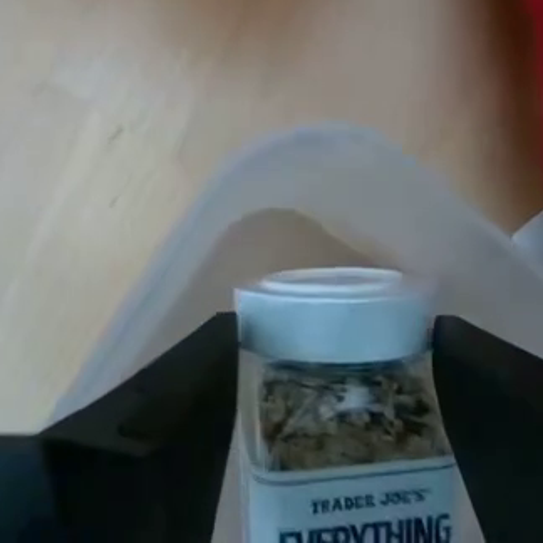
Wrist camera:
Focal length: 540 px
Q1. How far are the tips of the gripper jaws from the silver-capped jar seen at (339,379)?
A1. 0.015 m.

